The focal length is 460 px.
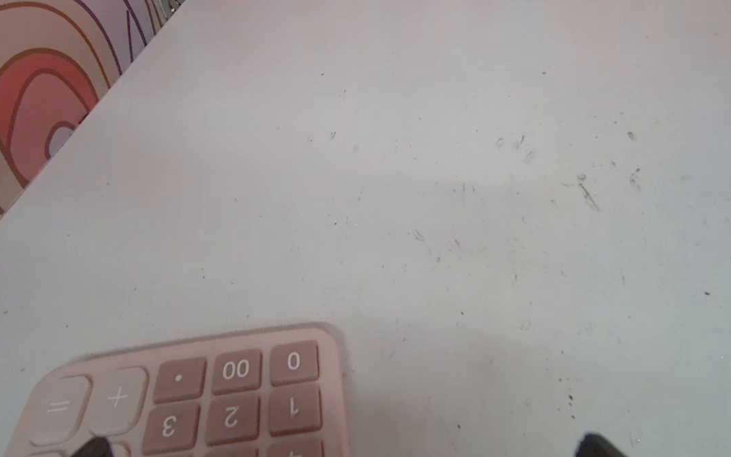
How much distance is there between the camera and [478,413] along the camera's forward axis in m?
0.175

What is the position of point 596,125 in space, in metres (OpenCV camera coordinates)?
(0.129, -0.055, 0.264)

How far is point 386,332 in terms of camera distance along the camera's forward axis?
0.195 metres

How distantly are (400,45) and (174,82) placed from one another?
0.533 feet

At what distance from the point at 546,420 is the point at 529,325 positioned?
0.035 metres

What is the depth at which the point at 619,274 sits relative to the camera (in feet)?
0.678

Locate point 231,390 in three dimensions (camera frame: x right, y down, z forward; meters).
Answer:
(-0.049, 0.054, 0.166)

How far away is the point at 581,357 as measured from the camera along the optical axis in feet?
0.609

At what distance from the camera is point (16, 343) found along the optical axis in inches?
7.83

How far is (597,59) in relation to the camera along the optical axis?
30.0 centimetres

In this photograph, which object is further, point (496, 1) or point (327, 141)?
point (496, 1)

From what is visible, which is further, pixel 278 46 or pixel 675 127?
pixel 278 46

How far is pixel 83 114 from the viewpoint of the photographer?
1.208 ft

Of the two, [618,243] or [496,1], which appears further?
[496,1]

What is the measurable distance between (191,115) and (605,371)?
25.8cm

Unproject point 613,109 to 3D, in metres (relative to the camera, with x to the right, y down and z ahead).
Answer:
(0.142, -0.064, 0.270)

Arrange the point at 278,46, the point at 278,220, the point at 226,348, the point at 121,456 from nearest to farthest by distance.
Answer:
the point at 121,456 < the point at 226,348 < the point at 278,220 < the point at 278,46

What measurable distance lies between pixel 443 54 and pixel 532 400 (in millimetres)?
219

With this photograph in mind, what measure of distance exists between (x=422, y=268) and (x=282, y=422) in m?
0.089

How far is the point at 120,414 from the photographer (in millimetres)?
162

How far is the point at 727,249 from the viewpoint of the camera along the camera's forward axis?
0.211 metres

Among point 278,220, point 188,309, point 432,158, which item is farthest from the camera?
point 432,158

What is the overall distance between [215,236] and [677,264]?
21.2 cm
